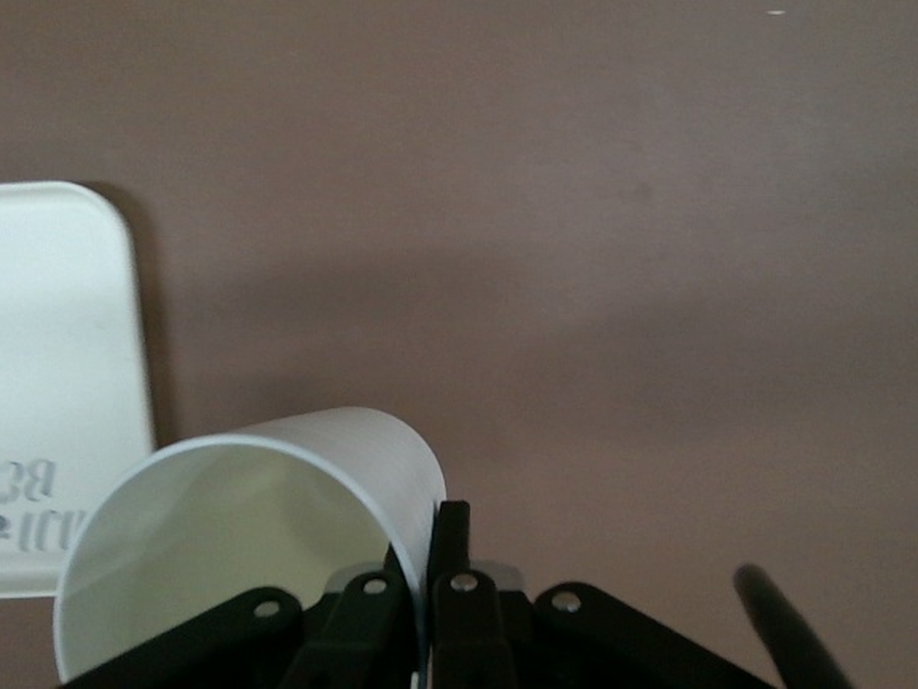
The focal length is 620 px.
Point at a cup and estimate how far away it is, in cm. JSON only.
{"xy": [287, 501], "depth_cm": 19.7}
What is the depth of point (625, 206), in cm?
31.4
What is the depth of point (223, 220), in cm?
31.8
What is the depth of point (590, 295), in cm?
32.0
